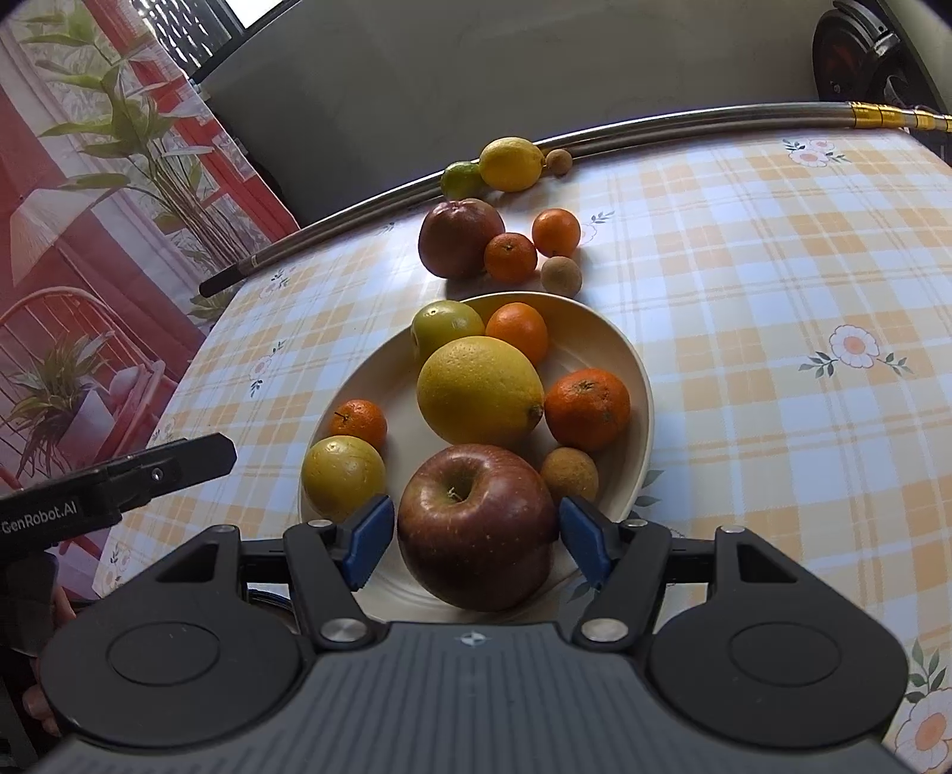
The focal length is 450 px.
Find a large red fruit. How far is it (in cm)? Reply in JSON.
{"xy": [462, 238], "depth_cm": 31.2}
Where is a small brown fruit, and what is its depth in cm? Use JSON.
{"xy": [570, 475], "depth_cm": 18.1}
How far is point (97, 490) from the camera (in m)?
0.112
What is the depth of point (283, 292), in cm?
51.0
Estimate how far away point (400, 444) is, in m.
0.263
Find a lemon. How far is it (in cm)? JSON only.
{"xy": [512, 164], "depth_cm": 37.8}
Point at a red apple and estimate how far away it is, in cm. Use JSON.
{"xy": [473, 527], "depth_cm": 11.2}
